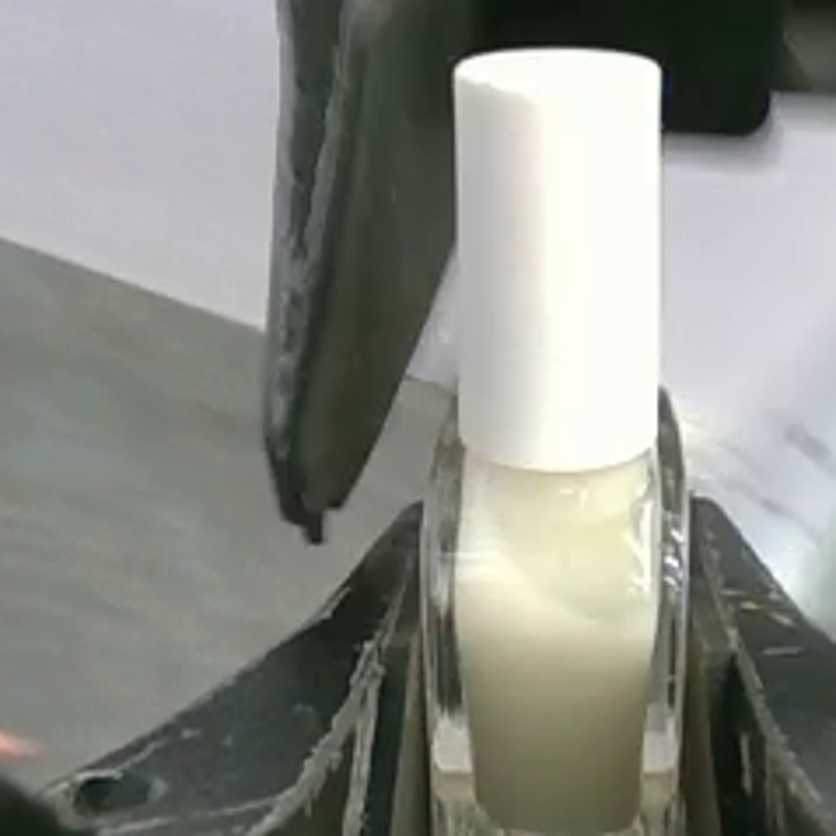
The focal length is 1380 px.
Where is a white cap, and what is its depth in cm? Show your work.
Pixel: (554, 145)
Opposite edges: (456, 260), (659, 260)
Span in pixels = 659 − 456 = 203 px
Physical span ≈ 1.5 cm
Distance = focal length × physical span / span in pixels = 1380 × 1.5 / 203 = 10.2 cm
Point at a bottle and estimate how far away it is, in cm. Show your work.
Pixel: (554, 526)
Opposite edges: (435, 465), (680, 465)
Span in pixels = 680 − 435 = 245 px
Physical span ≈ 2.0 cm
Distance = focal length × physical span / span in pixels = 1380 × 2.0 / 245 = 11.3 cm
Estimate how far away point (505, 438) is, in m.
0.105
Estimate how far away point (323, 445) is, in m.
0.137
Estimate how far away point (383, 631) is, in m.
0.107
